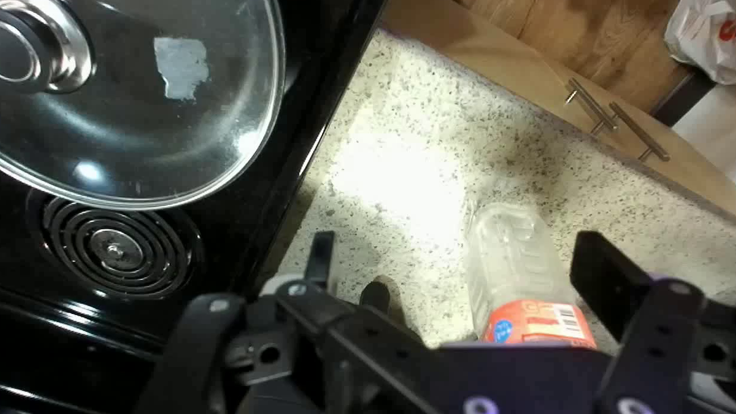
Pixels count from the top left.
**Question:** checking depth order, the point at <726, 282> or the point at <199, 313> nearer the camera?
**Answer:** the point at <199, 313>

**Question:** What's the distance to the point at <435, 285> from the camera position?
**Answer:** 55.9 cm

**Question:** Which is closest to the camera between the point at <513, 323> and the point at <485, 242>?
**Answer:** the point at <513, 323>

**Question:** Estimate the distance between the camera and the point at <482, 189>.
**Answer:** 47.3 cm

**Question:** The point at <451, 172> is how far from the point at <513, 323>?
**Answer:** 18.2 cm

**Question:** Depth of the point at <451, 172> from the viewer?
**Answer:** 46.4 cm

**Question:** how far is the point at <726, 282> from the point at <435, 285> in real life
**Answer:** 35.0 cm

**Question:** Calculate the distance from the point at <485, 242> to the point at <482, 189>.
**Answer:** 6.6 cm

